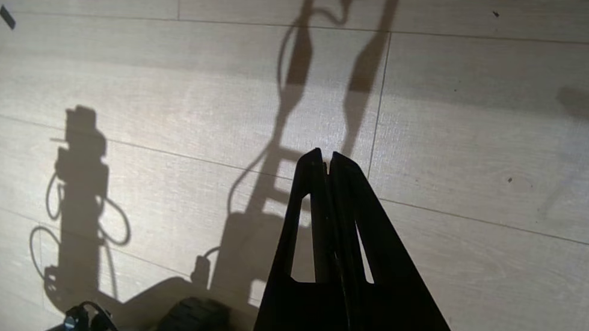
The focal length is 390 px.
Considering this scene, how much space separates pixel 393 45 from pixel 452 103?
0.309 ft

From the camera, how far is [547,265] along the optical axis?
0.411 meters

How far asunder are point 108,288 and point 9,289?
32.7 cm

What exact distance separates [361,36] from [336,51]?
1.36 inches

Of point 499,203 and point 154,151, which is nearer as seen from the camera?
point 499,203

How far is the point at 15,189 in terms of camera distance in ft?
2.600

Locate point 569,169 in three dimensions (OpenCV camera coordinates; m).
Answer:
(0.280, 0.004, 0.390)

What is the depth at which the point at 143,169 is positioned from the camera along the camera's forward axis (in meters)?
0.636

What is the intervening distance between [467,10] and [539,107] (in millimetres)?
125

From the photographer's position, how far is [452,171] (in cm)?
43.8

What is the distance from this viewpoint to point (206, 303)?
57.6cm

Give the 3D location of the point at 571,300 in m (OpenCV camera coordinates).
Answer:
(0.296, 0.145, 0.405)

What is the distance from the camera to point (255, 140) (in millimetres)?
541

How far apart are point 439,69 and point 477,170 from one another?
0.119 m

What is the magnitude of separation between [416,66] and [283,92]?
0.169 meters

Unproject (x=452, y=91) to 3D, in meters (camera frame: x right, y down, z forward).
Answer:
(0.174, -0.082, 0.426)

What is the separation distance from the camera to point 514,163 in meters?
0.411

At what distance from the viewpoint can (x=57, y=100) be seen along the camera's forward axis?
0.700m

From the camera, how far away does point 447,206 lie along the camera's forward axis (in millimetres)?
446

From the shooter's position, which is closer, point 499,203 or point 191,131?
point 499,203

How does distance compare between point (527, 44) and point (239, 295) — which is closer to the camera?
point (527, 44)
